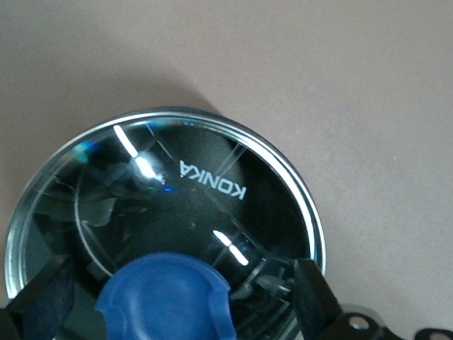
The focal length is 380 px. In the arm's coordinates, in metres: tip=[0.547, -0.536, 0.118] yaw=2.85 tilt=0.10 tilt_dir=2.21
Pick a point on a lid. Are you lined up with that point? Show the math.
Lid: at (169, 179)
Going straight down, the gripper lands at: (184, 275)
Error right in the image ≈ -0.007 m
Error up in the image ≈ 0.030 m
Image right, in the arm's axes = (cos(yaw), sin(yaw)) = (cos(2.85), sin(2.85)) = (-0.958, 0.287)
Image up, in the arm's axes = (-sin(yaw), cos(yaw)) = (-0.287, -0.958)
Move = error right × image right + error up × image up = -0.007 × (-0.958, 0.287) + 0.030 × (-0.287, -0.958) = (-0.002, -0.031) m
Goal = tip + move = (0.547, -0.536) + (-0.002, -0.031) = (0.545, -0.567) m
Distance to move = √((-0.002)² + (-0.031)²) = 0.031 m
Lined up (within 0.02 m)? 0.031 ≥ 0.02, so no
